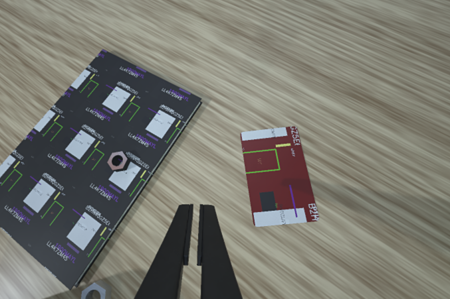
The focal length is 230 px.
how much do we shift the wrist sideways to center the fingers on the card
69 millimeters to the right.

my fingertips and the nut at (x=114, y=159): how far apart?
About 108 millimeters.

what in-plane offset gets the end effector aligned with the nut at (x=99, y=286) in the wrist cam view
78 millimeters to the left, then 82 millimeters down.

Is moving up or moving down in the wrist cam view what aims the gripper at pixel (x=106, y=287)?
Down.

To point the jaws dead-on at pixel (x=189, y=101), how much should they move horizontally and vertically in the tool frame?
11 millimeters to the left, then 51 millimeters up.

